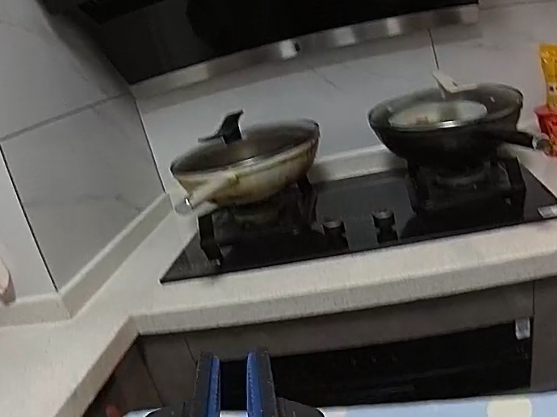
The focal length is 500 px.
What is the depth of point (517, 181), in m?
0.833
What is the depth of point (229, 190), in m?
0.942
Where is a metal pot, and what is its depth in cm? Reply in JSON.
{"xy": [233, 166], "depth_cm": 92.4}
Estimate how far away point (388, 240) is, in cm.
82.7
